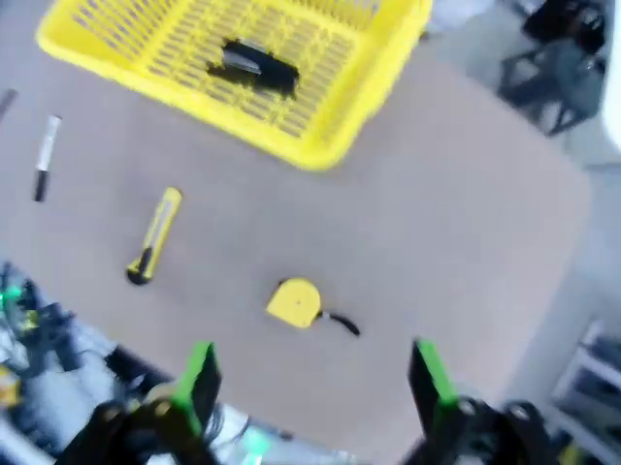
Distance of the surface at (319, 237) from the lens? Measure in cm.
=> Approx. 45.4cm.
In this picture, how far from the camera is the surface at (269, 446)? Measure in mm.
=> Approx. 617mm.
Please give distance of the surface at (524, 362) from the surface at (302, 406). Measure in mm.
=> Approx. 1498mm.
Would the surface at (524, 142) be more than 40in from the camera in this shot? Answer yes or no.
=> No.
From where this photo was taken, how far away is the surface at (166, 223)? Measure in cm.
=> Approx. 43.8cm.
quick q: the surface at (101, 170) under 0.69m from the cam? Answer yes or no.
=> Yes.
